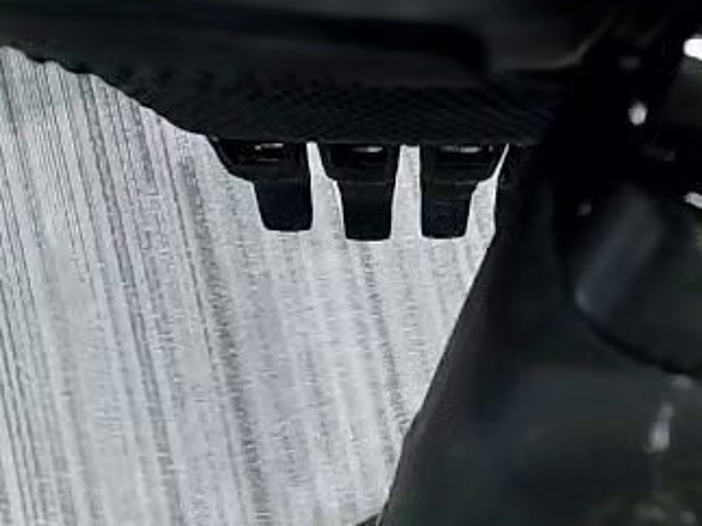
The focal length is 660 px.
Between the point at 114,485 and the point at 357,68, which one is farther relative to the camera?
the point at 114,485

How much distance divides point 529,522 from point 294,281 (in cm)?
54.0

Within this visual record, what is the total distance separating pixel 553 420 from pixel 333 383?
52.9 cm

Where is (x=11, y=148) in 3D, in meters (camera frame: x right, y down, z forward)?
(-0.296, -0.098, 0.634)

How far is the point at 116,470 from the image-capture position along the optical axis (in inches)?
22.42

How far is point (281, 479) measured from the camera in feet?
1.832

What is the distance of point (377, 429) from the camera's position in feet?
1.841

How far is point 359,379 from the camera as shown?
0.571m

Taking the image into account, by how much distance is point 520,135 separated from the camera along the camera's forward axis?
72 mm

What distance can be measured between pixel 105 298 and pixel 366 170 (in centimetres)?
52.2

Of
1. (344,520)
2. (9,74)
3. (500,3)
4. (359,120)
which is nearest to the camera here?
(500,3)

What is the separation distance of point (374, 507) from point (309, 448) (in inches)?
2.99

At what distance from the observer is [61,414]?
58.3 cm

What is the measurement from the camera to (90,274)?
607 millimetres

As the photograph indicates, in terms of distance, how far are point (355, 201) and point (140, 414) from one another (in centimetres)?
48.9

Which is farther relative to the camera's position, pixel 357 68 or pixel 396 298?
pixel 396 298

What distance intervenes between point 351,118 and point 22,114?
25.48 inches

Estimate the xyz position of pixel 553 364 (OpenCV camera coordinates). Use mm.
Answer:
(17, 8, 52)

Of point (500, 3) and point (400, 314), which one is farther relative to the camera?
point (400, 314)

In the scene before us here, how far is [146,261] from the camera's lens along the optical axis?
0.606 meters

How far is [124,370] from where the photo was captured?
587 millimetres

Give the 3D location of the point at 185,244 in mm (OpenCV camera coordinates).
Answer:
(-143, -15, 607)

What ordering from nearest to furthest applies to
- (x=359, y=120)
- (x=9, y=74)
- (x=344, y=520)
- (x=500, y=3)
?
(x=500, y=3) < (x=359, y=120) < (x=344, y=520) < (x=9, y=74)
